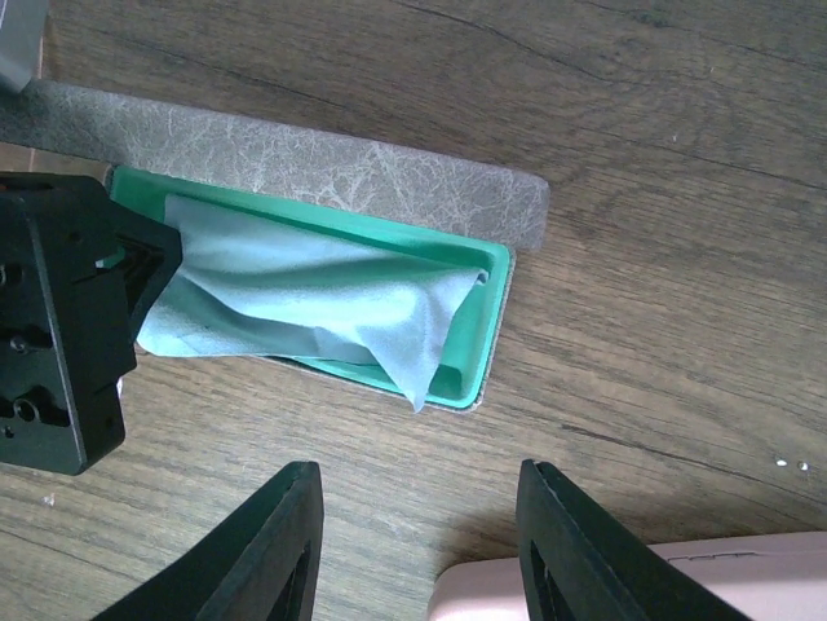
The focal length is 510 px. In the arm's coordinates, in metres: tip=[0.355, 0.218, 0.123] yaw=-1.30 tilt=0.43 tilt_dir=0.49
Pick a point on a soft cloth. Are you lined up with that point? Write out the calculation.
Soft cloth: pixel (260, 287)
Going straight down, the gripper lands at: (444, 394)
Gap right in the picture ~ -0.071 m
Gap up in the picture ~ 0.041 m
Picture right, in the arm's axes = (cos(yaw), sin(yaw)) = (cos(-1.30), sin(-1.30)) = (0.267, -0.964)
Picture up, in the arm's axes = (-sin(yaw), cos(yaw)) = (0.964, 0.267)
Move = gap right * picture right + gap up * picture up = -0.071 * (0.267, -0.964) + 0.041 * (0.964, 0.267) = (0.021, 0.079) m
Goal = tip + move = (0.355, 0.218) + (0.021, 0.079) = (0.376, 0.297) m
Length of the move = sqrt(0.021**2 + 0.079**2) = 0.082 m
Lined up (within 0.02 m)? 0.082 >= 0.02, so no
